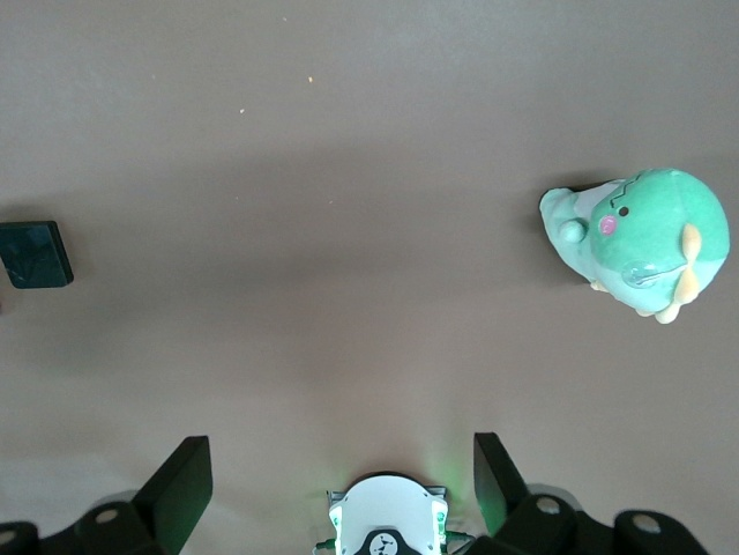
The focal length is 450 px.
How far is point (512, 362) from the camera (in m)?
0.601
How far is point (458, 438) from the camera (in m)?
0.657
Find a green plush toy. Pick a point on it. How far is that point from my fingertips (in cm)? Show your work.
Where the fingertips would meet: at (342, 442), depth ~ 16.4 cm
Green plush toy: at (644, 236), depth ~ 35.5 cm
Ahead = object depth - fingertip depth = 35.5 - 16.4 = 19.1 cm
Right of the fingertips ~ 22.9 cm
Down from the fingertips ~ -9.4 cm
Straight-line distance = sqrt(ahead**2 + right**2 + down**2) = sqrt(19.1**2 + 22.9**2 + (-9.4)**2) = 31.3 cm
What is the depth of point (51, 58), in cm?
46.7
